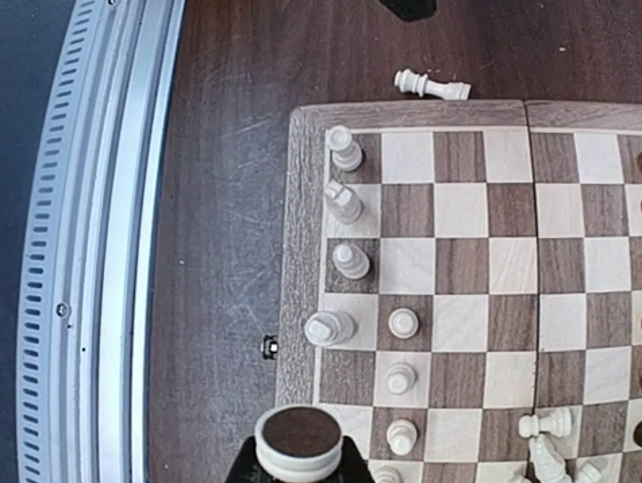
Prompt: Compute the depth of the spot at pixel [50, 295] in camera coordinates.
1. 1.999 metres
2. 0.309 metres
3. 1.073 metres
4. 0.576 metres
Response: 2

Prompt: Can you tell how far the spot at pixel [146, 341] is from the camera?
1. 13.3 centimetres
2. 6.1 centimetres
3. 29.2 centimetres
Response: 3

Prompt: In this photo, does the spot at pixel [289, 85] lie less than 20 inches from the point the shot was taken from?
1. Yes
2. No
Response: 1

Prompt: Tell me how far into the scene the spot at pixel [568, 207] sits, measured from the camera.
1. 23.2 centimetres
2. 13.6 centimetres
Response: 1

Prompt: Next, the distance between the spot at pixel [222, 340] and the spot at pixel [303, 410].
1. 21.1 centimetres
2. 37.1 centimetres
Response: 1

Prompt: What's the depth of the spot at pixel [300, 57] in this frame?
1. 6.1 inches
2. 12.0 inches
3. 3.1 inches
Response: 2

